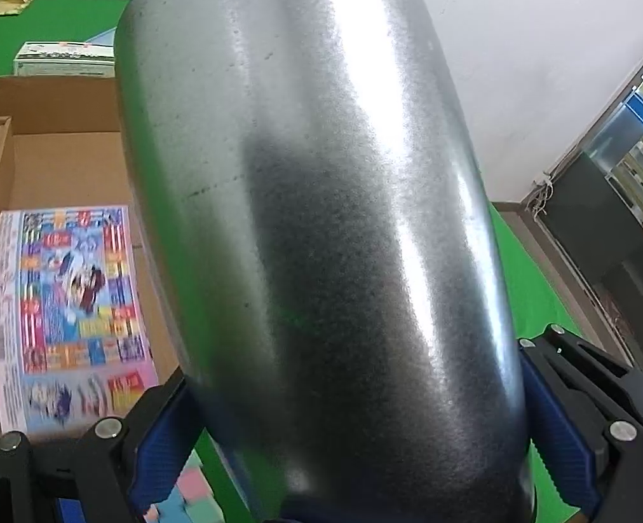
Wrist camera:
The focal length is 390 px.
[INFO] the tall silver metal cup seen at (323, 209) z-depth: 7 cm
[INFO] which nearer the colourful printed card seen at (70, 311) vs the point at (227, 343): The point at (227, 343)
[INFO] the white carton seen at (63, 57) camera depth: 39 cm
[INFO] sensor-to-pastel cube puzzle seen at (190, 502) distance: 23 cm
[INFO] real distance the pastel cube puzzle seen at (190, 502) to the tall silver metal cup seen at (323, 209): 26 cm
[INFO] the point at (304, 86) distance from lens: 6 cm
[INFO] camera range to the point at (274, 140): 6 cm
